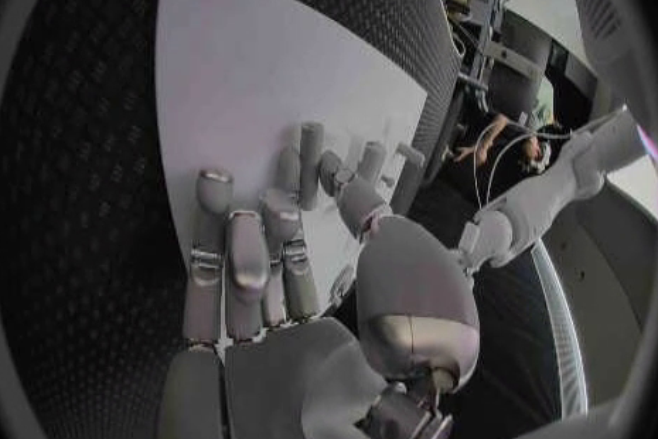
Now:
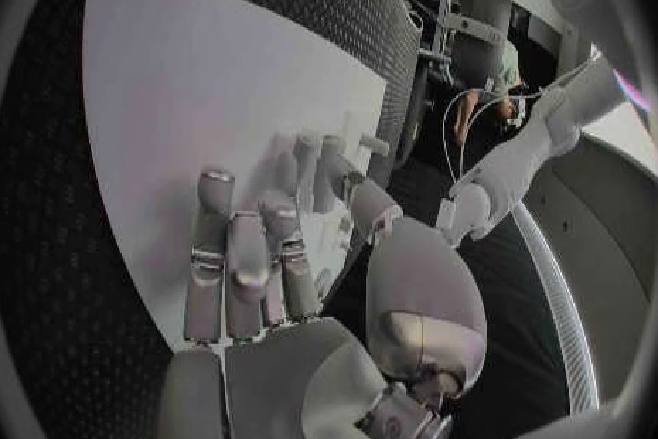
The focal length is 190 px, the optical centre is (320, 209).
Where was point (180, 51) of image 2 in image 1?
[270, 34]
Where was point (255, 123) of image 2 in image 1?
[317, 112]
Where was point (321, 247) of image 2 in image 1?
[348, 242]
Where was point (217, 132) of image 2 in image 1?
[287, 110]
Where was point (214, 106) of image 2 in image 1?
[289, 88]
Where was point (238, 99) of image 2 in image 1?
[308, 87]
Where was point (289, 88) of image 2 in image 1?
[347, 88]
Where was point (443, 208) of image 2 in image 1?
[467, 231]
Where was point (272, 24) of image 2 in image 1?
[341, 30]
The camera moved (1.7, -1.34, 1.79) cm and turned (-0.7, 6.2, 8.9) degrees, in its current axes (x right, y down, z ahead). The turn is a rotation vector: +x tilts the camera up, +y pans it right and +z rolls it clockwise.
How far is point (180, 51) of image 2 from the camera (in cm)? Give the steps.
In image 1: (270, 34)
Lens distortion: too large to triangulate
Depth by eye ≈ 6.2 cm
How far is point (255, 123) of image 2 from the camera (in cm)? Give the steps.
In image 1: (317, 112)
Lens distortion: too large to triangulate
Depth by eye ≈ 11.7 cm
